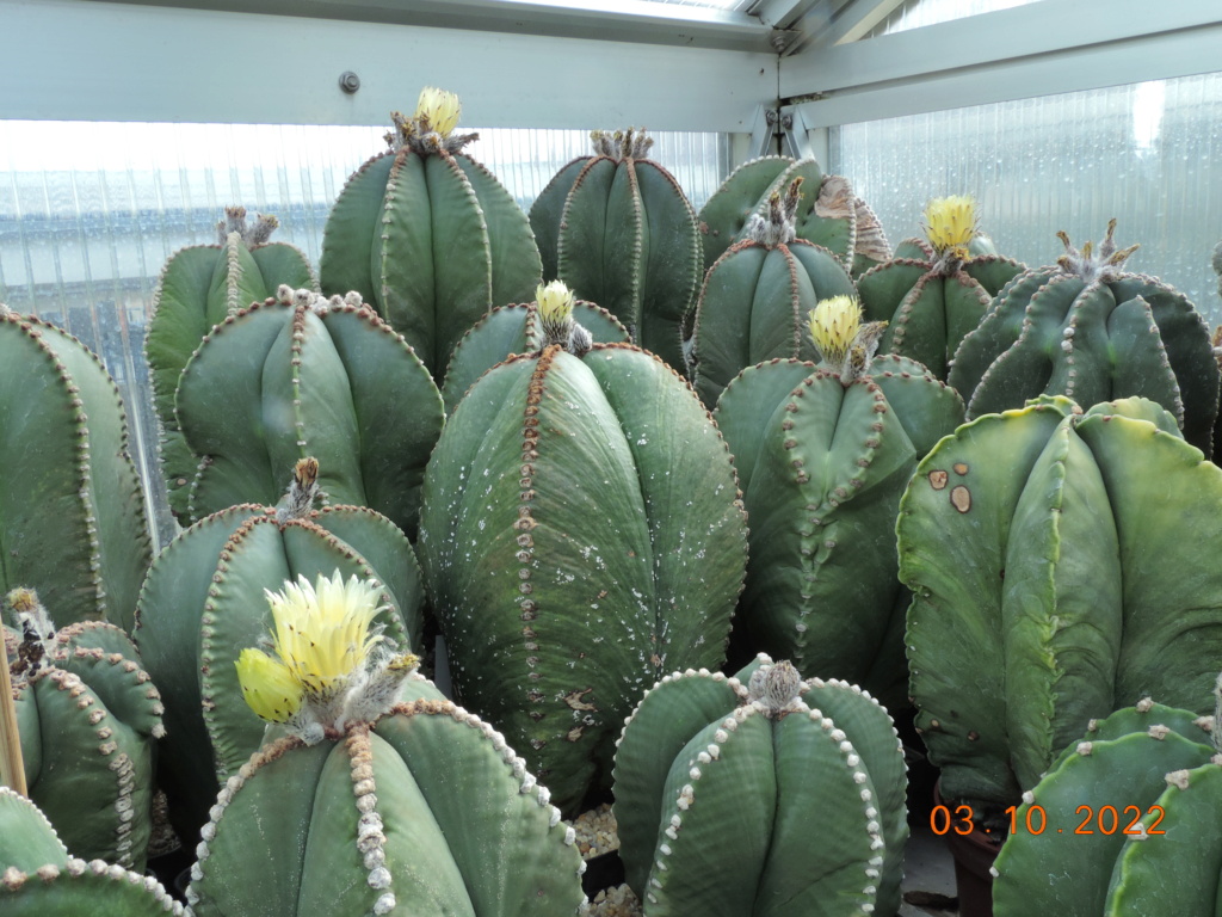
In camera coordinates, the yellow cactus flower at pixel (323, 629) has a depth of 531 millimeters.
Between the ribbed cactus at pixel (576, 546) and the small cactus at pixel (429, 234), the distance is 342 millimeters.
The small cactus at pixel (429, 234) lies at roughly 976 millimeters from the camera.
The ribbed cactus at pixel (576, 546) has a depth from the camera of 701 millimeters.
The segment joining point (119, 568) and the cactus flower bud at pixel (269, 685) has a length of 337 millimeters.
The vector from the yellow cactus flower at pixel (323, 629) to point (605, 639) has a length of 209 millimeters.
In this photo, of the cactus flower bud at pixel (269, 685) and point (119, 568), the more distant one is point (119, 568).
